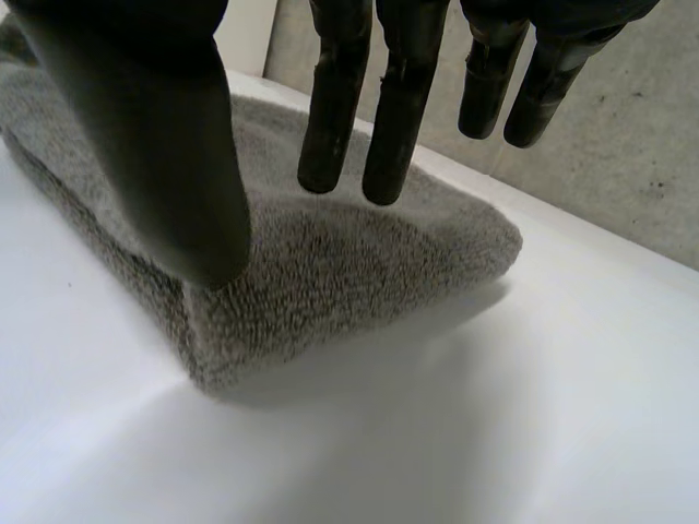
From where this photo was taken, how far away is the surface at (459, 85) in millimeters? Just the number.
682
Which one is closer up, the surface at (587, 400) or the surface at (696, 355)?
surface at (587, 400)
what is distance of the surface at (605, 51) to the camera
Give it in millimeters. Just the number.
550
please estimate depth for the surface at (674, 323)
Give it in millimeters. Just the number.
373
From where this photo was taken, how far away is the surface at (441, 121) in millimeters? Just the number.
711
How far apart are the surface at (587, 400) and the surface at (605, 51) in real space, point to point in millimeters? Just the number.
508
